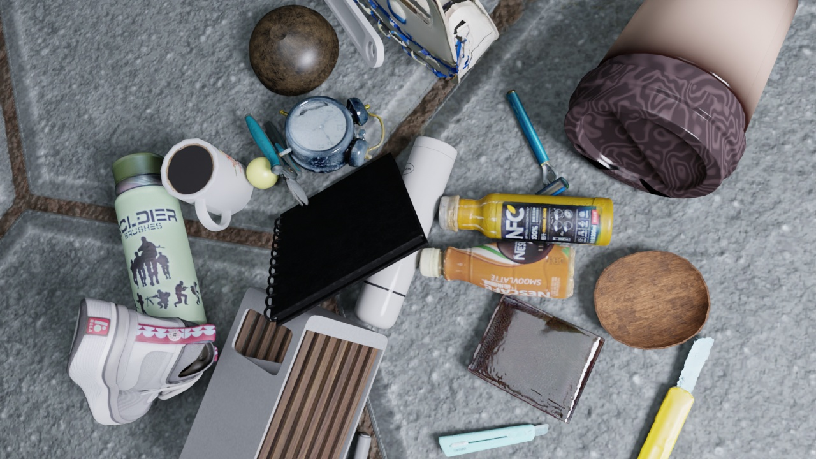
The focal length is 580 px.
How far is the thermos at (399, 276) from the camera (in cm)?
67.9
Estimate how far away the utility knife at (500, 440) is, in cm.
63.5
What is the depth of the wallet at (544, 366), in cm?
63.6
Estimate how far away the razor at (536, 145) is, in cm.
68.6
